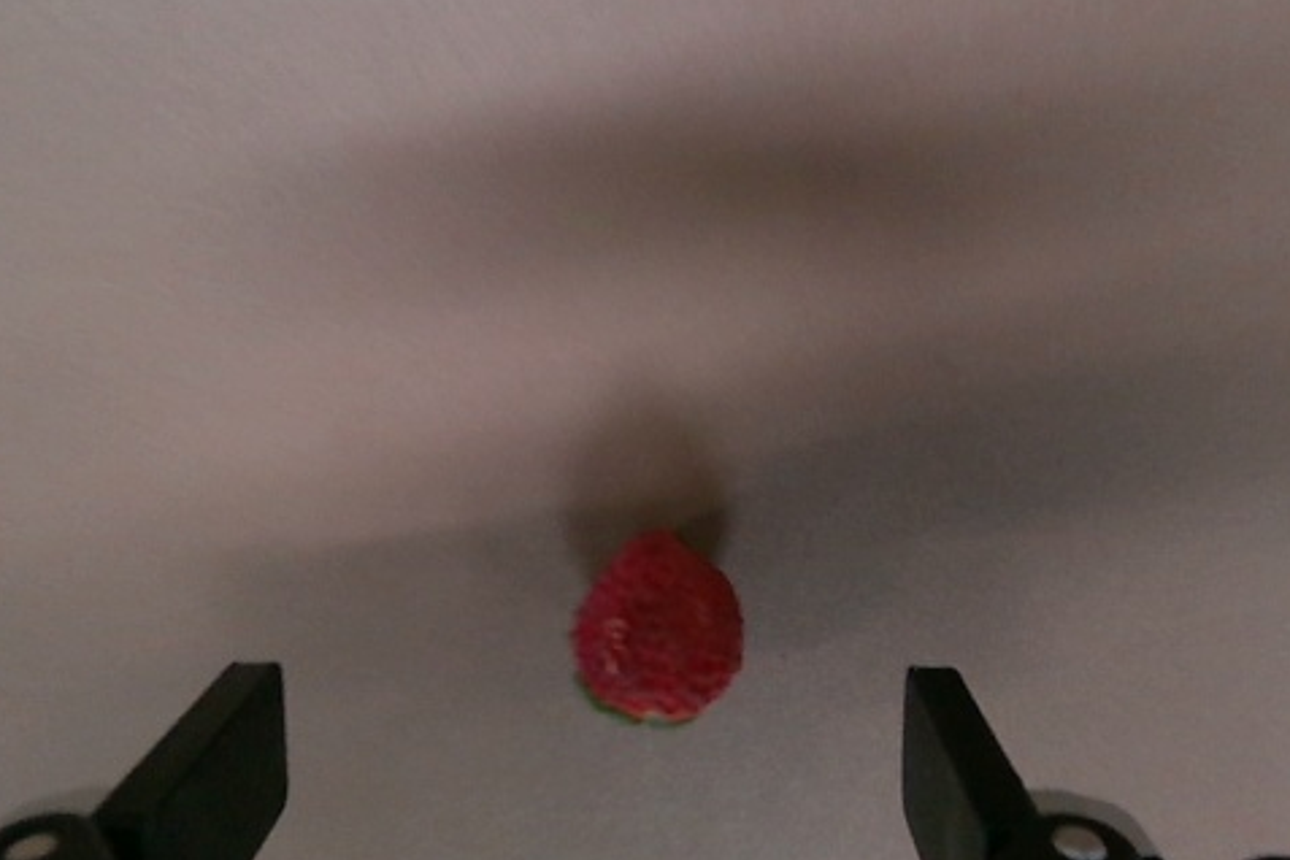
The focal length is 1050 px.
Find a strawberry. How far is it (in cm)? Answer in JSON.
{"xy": [658, 639], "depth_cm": 17.9}
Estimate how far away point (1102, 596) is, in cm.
20.8
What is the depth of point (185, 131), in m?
0.178
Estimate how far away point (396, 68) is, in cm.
17.6
